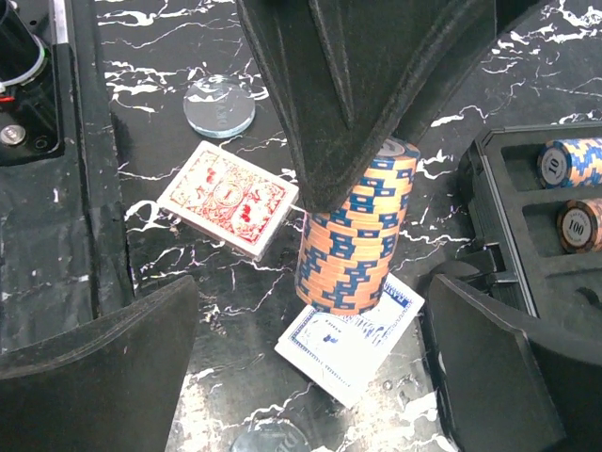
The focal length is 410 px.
Question: depth from camera for the point at (148, 409)
A. 4.4 centimetres B. 16.3 centimetres C. 6.8 centimetres D. 10.5 centimetres
Answer: D.

Question: Relative to the point at (413, 79), how far back does the point at (503, 239) sit?
A. 8.2 centimetres B. 17.1 centimetres
Answer: B.

Question: How much is the distance from the point at (148, 409) to the point at (320, 412)?
A. 20.1 centimetres B. 30.0 centimetres
Answer: A.

Question: Tell me how far into the scene the point at (594, 107) sits, measured from the camera.
A. 11.6 centimetres B. 21.3 centimetres C. 71.8 centimetres D. 39.1 centimetres
Answer: D.

Question: which is deeper the point at (289, 35) or the point at (320, 412)
A. the point at (320, 412) B. the point at (289, 35)
Answer: A.

Question: Let me know the depth of the point at (542, 367).
A. 14.4 centimetres B. 28.5 centimetres C. 56.2 centimetres D. 7.3 centimetres
Answer: D.

Question: How far is the point at (503, 239) located from the point at (594, 107)?
A. 47.1 centimetres B. 22.7 centimetres
Answer: B.

